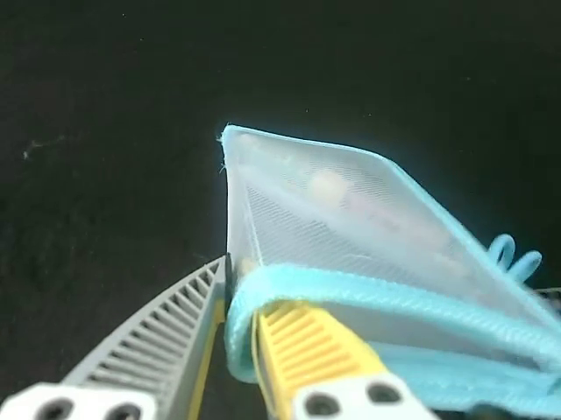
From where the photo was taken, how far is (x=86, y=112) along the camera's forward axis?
0.366m

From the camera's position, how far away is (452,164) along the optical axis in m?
0.306

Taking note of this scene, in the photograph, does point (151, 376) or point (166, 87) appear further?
point (166, 87)

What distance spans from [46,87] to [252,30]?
20.6 centimetres

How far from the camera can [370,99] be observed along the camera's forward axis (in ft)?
1.109

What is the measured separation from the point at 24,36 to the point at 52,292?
0.937 ft

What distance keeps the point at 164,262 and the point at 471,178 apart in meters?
0.238

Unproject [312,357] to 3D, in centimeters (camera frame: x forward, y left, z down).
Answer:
(9.0, -0.9, 3.5)

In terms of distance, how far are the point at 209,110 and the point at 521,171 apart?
253 millimetres

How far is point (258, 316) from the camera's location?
0.351 ft

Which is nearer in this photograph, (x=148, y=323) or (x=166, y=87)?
(x=148, y=323)

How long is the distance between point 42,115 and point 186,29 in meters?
0.159

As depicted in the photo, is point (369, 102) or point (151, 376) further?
point (369, 102)

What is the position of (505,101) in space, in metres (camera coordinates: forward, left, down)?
(0.325, -0.190, -0.084)

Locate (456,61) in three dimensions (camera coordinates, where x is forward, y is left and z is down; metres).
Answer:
(0.346, -0.160, -0.124)

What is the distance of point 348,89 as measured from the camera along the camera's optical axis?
1.132 ft

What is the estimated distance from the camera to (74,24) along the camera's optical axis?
41.4cm

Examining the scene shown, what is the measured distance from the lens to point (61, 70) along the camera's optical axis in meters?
0.391

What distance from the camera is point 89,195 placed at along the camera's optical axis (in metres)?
0.328

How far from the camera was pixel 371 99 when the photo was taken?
338 millimetres

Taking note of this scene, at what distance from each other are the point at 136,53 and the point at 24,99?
114 millimetres
